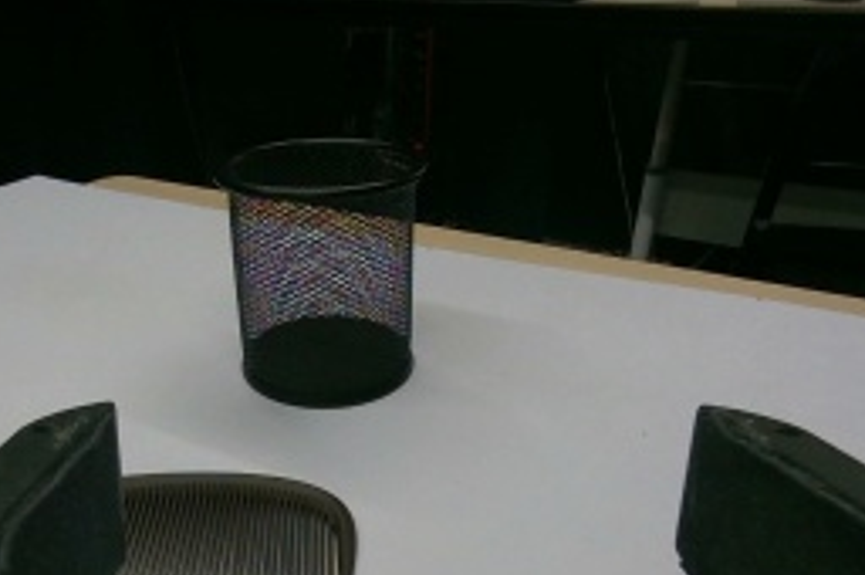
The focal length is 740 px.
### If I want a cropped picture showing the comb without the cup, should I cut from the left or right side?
right

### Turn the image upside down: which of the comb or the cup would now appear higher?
the comb

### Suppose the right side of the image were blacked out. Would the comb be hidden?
no

